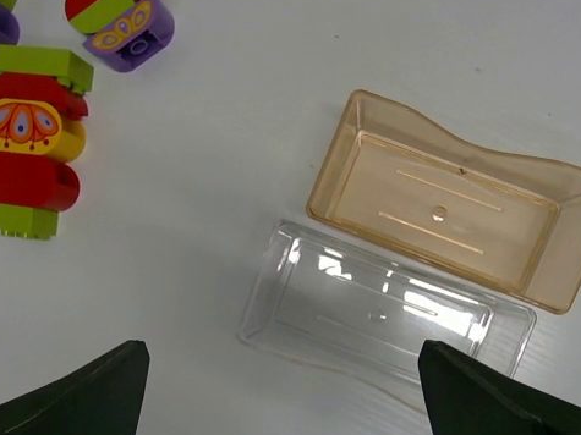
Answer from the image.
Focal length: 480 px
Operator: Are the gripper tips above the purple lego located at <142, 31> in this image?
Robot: no
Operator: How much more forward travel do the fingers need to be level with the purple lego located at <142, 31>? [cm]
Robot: 26.8 centimeters
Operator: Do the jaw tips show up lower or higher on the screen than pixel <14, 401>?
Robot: higher
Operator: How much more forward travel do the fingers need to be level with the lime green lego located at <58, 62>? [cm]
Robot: 26.3 centimeters
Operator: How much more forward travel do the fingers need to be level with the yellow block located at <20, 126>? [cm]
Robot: 23.3 centimeters
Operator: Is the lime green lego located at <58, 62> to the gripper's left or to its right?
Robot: left
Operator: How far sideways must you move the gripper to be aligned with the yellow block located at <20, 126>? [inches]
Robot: left: 7.6 inches
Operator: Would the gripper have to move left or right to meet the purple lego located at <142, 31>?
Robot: left
